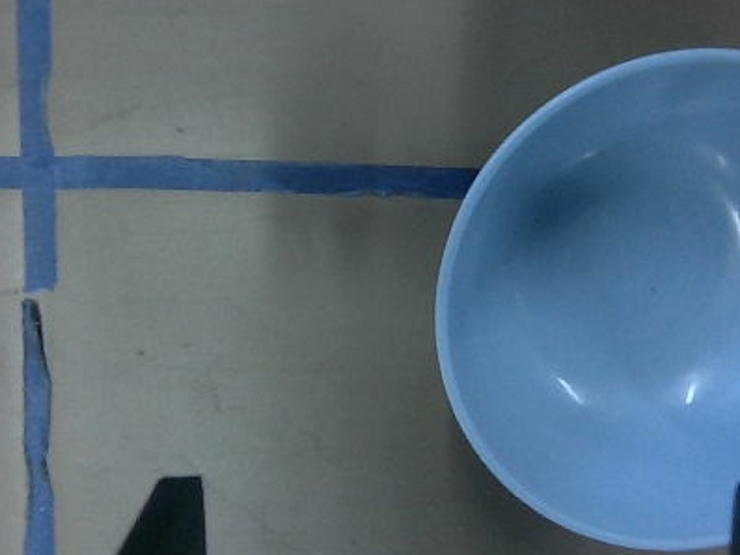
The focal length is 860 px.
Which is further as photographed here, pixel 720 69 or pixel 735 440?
pixel 735 440

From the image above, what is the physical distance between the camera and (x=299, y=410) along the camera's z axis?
253mm

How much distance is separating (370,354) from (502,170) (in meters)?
0.07

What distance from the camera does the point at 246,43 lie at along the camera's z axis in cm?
22.9

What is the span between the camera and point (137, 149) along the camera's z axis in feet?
0.77

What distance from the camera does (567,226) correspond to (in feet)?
0.79

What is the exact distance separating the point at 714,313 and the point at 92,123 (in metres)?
0.18

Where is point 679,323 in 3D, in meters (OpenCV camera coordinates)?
(0.088, 0.013, 0.248)

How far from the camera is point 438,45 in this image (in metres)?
0.23

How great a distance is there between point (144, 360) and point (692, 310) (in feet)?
0.51

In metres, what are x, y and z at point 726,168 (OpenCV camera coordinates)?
(0.097, -0.030, 0.234)

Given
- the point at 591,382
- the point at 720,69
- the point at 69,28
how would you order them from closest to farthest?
the point at 720,69 < the point at 69,28 < the point at 591,382

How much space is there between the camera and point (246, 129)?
235 mm

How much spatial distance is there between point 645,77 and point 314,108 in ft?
0.28

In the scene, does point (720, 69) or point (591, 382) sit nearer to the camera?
point (720, 69)

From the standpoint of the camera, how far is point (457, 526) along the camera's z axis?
266 mm

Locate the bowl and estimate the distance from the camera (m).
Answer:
[685,297], 0.247 m

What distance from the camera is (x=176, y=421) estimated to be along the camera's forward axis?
25.1cm
